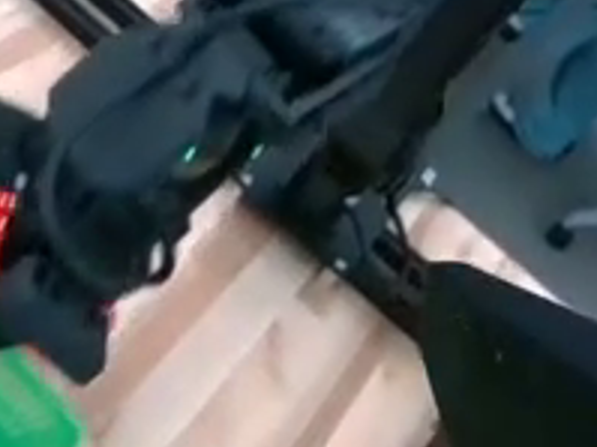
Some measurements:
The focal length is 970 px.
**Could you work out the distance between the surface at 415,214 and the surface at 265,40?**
56.6 centimetres

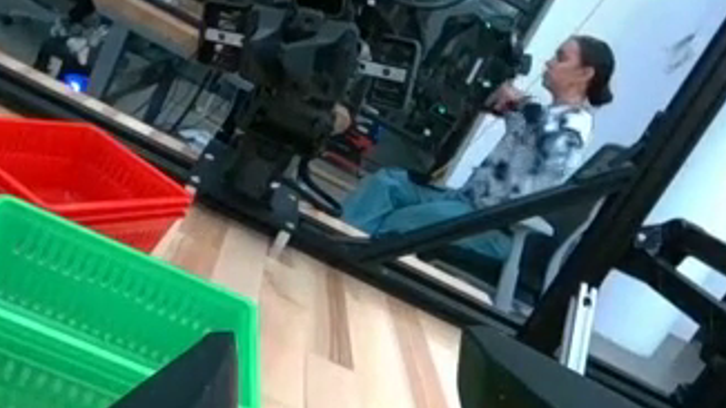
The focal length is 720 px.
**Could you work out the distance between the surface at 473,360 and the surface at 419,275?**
75.6 centimetres

